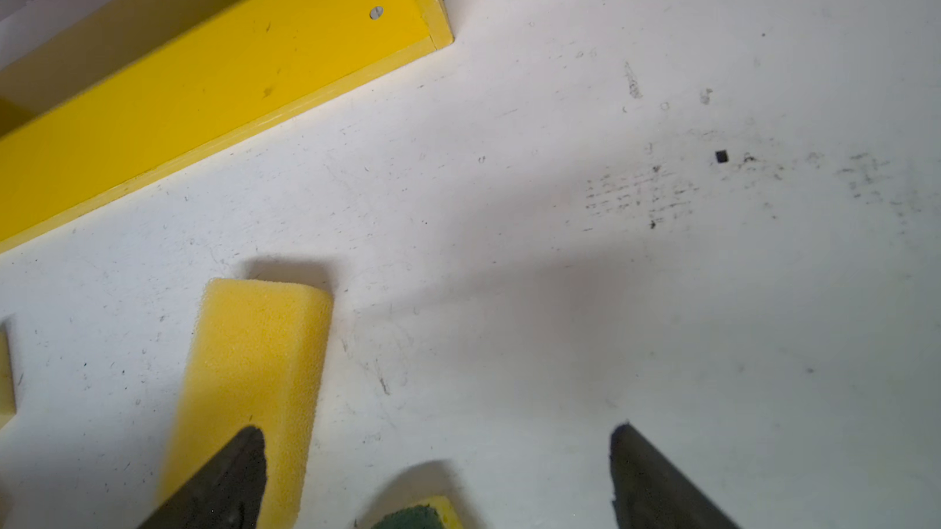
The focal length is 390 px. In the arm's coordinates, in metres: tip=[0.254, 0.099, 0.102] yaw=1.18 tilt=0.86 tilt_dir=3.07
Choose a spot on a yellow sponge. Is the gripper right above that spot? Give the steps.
Yellow sponge: pixel (255, 361)
Spot straight below the gripper: (503, 407)
Gap right in the image ≈ -0.120 m
Gap up in the image ≈ 0.019 m
Image right, in the arm's axes = (cos(yaw), sin(yaw)) = (cos(1.18), sin(1.18)) = (0.381, 0.925)
Image up, in the arm's axes = (-sin(yaw), cos(yaw)) = (-0.925, 0.381)
Move = gap right * image right + gap up * image up = -0.120 * (0.381, 0.925) + 0.019 * (-0.925, 0.381) = (-0.063, -0.104) m
New position = tip + move = (0.254, 0.099) + (-0.063, -0.104) = (0.191, -0.005) m
Distance to move = sqrt((-0.063)^2 + (-0.104)^2) = 0.122 m
Lined up (within 0.02 m)? 0.122 >= 0.02, so no
